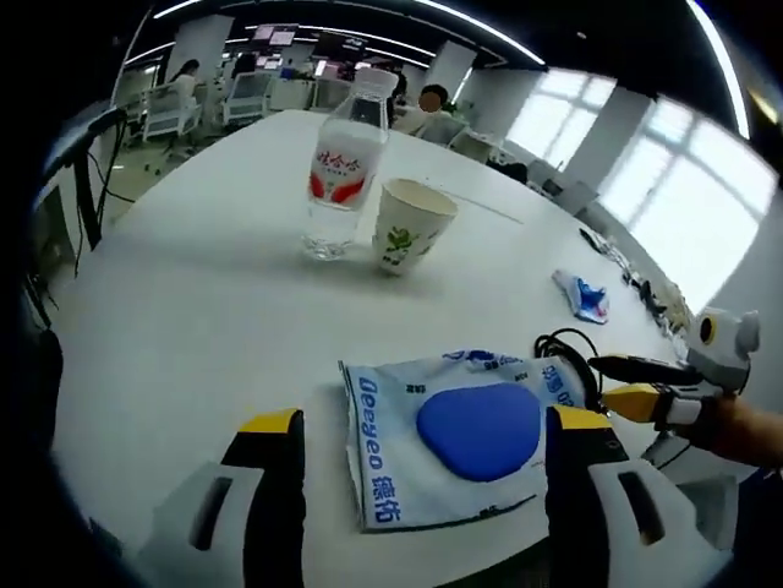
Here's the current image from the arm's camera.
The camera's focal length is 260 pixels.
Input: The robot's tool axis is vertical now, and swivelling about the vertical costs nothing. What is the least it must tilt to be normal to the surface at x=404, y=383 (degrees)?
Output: 7
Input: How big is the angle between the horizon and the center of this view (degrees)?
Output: 42
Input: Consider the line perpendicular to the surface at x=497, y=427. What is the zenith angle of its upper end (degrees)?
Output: 1
